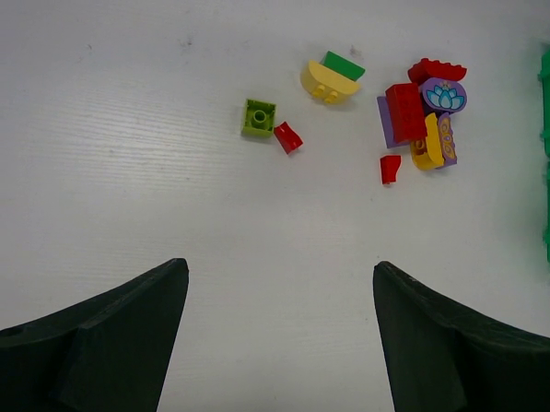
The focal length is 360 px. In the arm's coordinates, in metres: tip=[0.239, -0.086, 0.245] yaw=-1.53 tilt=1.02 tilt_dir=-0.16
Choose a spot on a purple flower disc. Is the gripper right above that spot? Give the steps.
Purple flower disc: pixel (444, 95)
Where the gripper would land: (217, 266)
Error right in the picture ≈ 0.254 m
Error up in the picture ≈ 0.202 m
Picture right, in the arm's axes = (cos(yaw), sin(yaw)) = (cos(-1.53), sin(-1.53)) = (0.041, -0.999)
Picture up, in the arm's axes = (-sin(yaw), cos(yaw)) = (0.999, 0.041)
Move = error right · picture right + error up · picture up = 0.254 · (0.041, -0.999) + 0.202 · (0.999, 0.041) = (0.212, -0.245) m
New position = tip + move = (0.239, -0.086) + (0.212, -0.245) = (0.451, -0.331) m
Length of the move = √(0.212² + (-0.245)²) = 0.324 m
Lined up (within 0.02 m)? 0.324 ≥ 0.02, so no
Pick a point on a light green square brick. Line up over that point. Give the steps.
Light green square brick: pixel (259, 117)
Where the gripper would land: (217, 266)
Error right in the picture ≈ 0.037 m
Error up in the picture ≈ 0.156 m
Picture right, in the arm's axes = (cos(yaw), sin(yaw)) = (cos(-1.53), sin(-1.53)) = (0.041, -0.999)
Picture up, in the arm's axes = (-sin(yaw), cos(yaw)) = (0.999, 0.041)
Move = error right · picture right + error up · picture up = 0.037 · (0.041, -0.999) + 0.156 · (0.999, 0.041) = (0.157, -0.031) m
New position = tip + move = (0.239, -0.086) + (0.157, -0.031) = (0.396, -0.117) m
Length of the move = √(0.157² + (-0.031)²) = 0.160 m
Lined up to begin with (within 0.02 m)? 0.160 ≥ 0.02, so no
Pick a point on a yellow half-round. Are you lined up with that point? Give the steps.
Yellow half-round: pixel (324, 85)
Where the gripper would land: (217, 266)
Error right in the picture ≈ 0.103 m
Error up in the picture ≈ 0.192 m
Picture right, in the arm's axes = (cos(yaw), sin(yaw)) = (cos(-1.53), sin(-1.53)) = (0.041, -0.999)
Picture up, in the arm's axes = (-sin(yaw), cos(yaw)) = (0.999, 0.041)
Move = error right · picture right + error up · picture up = 0.103 · (0.041, -0.999) + 0.192 · (0.999, 0.041) = (0.196, -0.095) m
New position = tip + move = (0.239, -0.086) + (0.196, -0.095) = (0.435, -0.181) m
Length of the move = √(0.196² + (-0.095)²) = 0.218 m
Lined up (within 0.02 m)? 0.218 ≥ 0.02, so no
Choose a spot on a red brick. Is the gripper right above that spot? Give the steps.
Red brick: pixel (405, 112)
Where the gripper would land: (217, 266)
Error right in the picture ≈ 0.197 m
Error up in the picture ≈ 0.170 m
Picture right, in the arm's axes = (cos(yaw), sin(yaw)) = (cos(-1.53), sin(-1.53)) = (0.041, -0.999)
Picture up, in the arm's axes = (-sin(yaw), cos(yaw)) = (0.999, 0.041)
Move = error right · picture right + error up · picture up = 0.197 · (0.041, -0.999) + 0.170 · (0.999, 0.041) = (0.178, -0.190) m
New position = tip + move = (0.239, -0.086) + (0.178, -0.190) = (0.417, -0.276) m
Length of the move = √(0.178² + (-0.190)²) = 0.260 m
Lined up (within 0.02 m)? 0.260 ≥ 0.02, so no
